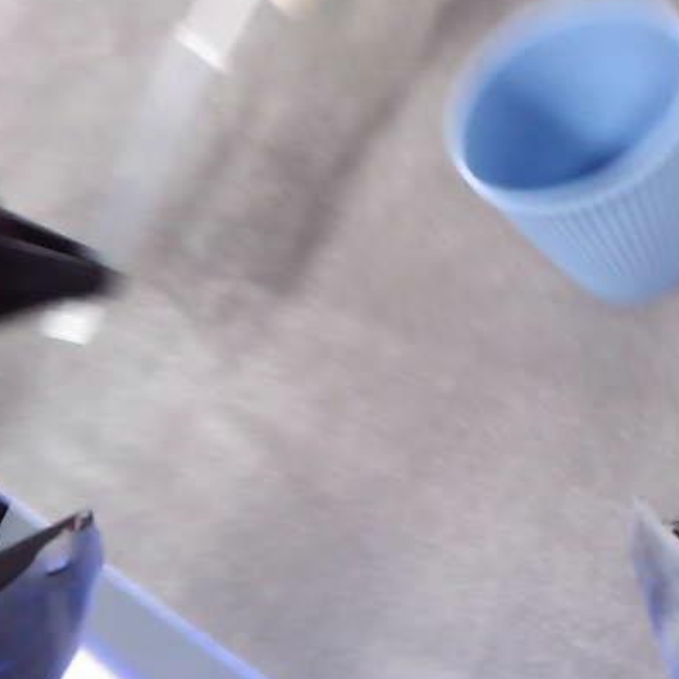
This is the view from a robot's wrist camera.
Question: Where's the cup relative to the claw, left or right?
Answer: right

Question: Would the hand remain short of the cup following a 30cm forward move along its axis?
Answer: no

Question: Tell me the up/down offset of the cup relative to the end effector's line of sight in the wrist image.
Answer: up: 5.6cm

